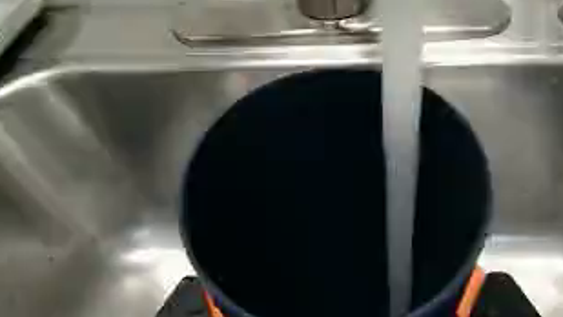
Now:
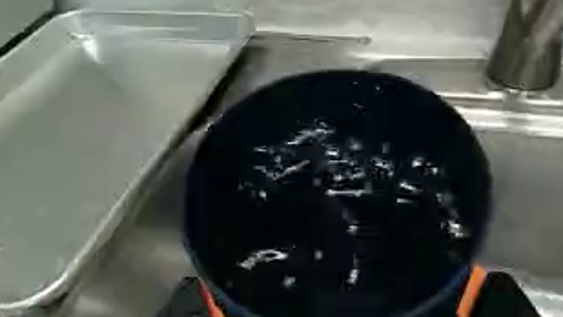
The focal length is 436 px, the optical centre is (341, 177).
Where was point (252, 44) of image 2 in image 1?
[52, 3]
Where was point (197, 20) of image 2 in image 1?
out of view
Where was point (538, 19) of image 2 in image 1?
out of view
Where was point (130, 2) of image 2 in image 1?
out of view
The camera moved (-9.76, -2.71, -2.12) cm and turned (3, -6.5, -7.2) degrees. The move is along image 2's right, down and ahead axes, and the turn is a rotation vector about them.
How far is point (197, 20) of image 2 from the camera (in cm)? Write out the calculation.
Match in image 1: out of view, so can't triangulate
Estimated depth ≈ 44.3 cm
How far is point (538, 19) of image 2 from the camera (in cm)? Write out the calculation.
Match in image 1: out of view, so can't triangulate
Estimated depth ≈ 29.2 cm
